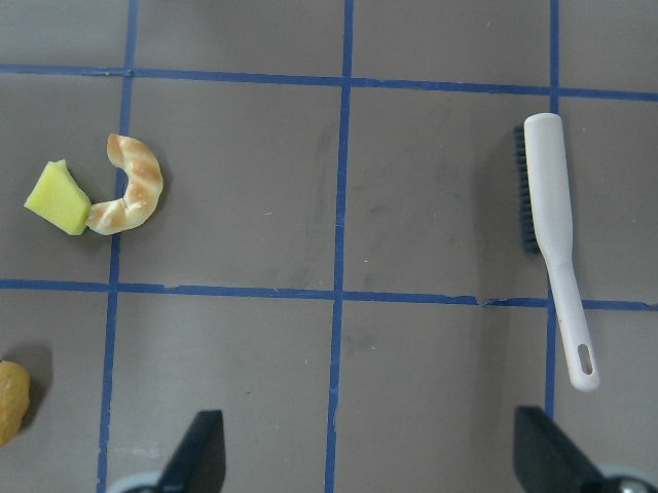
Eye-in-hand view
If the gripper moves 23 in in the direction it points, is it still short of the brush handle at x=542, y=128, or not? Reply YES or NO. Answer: NO
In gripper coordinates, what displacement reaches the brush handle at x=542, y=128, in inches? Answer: 7.9 in right, 5.7 in up and 13.5 in forward
